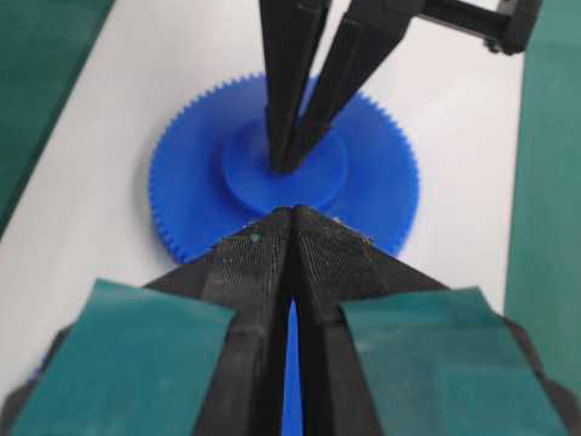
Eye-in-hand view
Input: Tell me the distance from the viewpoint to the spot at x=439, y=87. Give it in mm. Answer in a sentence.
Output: The spot at x=439, y=87 lies at roughly 393 millimeters from the camera.
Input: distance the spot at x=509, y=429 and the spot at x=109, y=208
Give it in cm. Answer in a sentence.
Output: The spot at x=109, y=208 lies at a distance from the spot at x=509, y=429 of about 30 centimeters.
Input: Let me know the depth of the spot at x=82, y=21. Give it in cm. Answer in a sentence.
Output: The spot at x=82, y=21 lies at roughly 42 centimeters from the camera.
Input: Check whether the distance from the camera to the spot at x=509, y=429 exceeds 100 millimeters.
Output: no
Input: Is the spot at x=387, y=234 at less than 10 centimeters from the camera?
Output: no
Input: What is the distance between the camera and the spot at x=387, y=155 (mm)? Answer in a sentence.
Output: The depth of the spot at x=387, y=155 is 356 millimeters.
